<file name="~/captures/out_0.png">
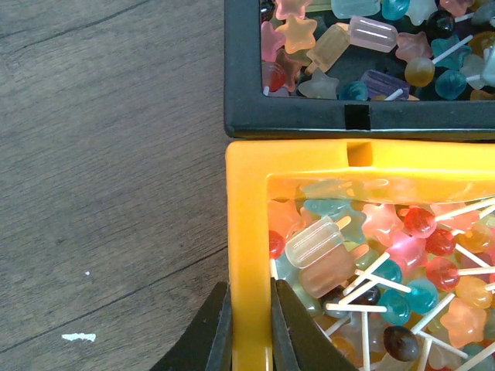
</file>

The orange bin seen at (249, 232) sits eight centimetres from the camera.
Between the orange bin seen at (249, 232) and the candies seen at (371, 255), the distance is eight centimetres.
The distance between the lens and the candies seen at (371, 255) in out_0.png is fourteen centimetres.
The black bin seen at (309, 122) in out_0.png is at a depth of ten centimetres.
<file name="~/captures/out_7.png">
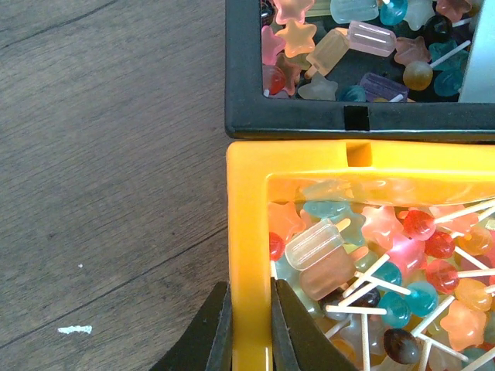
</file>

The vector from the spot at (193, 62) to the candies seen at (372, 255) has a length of thirteen centimetres.
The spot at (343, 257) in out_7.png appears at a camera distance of thirteen centimetres.
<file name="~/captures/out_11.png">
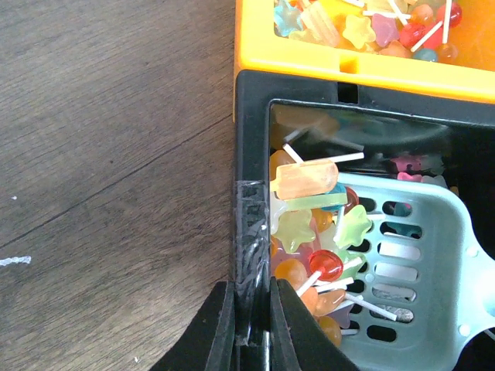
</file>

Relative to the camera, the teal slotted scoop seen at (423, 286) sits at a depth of fourteen centimetres.
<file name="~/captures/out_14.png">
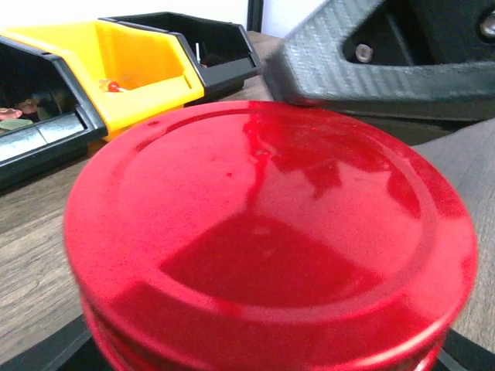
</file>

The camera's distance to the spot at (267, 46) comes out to fifty-three centimetres.
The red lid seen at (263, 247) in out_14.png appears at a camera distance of five centimetres.
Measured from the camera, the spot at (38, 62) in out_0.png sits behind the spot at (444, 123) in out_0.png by six centimetres.
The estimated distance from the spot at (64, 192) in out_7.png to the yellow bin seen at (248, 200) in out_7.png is eleven centimetres.
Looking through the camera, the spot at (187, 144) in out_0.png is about fifteen centimetres away.
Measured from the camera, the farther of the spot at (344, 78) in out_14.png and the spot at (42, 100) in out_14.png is the spot at (42, 100) in out_14.png.
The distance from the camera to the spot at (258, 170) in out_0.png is nine centimetres.
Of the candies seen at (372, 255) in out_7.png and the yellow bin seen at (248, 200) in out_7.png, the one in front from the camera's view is the yellow bin.
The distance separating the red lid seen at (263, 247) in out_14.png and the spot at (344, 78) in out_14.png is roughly five centimetres.
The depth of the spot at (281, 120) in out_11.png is ten centimetres.
